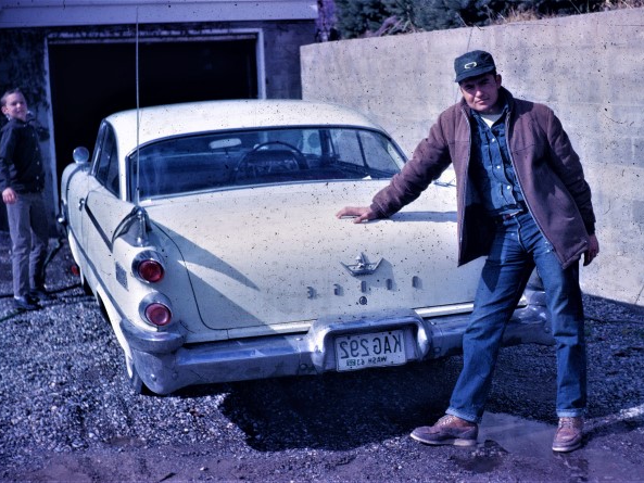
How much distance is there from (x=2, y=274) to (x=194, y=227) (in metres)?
4.68

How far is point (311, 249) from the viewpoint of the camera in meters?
4.42

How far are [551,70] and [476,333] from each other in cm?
326

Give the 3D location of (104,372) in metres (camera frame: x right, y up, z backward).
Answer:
(-1.28, -0.78, -5.53)

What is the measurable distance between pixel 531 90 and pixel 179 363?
4.11 meters

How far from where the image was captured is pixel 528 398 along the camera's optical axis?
4.93 metres

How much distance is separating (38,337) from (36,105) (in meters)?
5.34

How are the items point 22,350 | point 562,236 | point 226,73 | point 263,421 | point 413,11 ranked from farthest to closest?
1. point 226,73
2. point 413,11
3. point 22,350
4. point 263,421
5. point 562,236

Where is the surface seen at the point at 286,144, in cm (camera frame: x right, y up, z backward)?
(-21, 58, -557)

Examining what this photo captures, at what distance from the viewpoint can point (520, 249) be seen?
4246mm

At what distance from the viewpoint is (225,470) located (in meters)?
4.14

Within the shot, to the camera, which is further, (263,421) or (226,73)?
(226,73)

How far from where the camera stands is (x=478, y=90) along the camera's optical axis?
4132 mm

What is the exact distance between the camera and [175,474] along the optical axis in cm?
411

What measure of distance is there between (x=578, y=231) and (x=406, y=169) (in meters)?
0.91

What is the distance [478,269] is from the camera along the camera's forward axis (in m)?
4.64

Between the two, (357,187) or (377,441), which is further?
(357,187)

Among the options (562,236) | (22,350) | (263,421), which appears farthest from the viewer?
(22,350)

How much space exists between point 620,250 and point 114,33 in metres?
7.16

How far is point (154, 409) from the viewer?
492cm

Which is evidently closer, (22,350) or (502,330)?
(502,330)

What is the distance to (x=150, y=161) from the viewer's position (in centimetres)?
531

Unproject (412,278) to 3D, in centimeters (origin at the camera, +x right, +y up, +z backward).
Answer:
(43, -18, -450)
